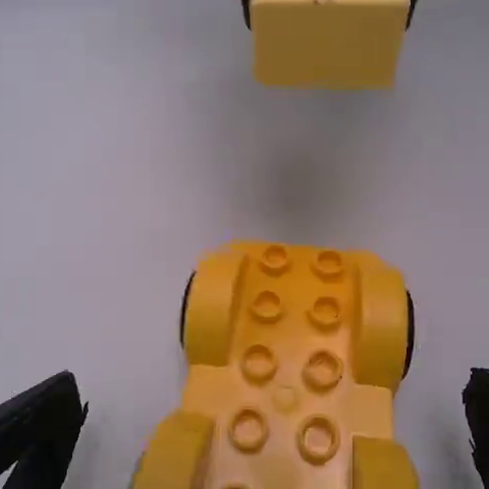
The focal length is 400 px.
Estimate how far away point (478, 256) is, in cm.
14.5
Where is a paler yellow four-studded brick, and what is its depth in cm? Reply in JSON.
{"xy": [312, 43], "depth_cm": 8.8}
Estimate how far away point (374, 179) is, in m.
0.170
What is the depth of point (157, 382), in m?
0.118
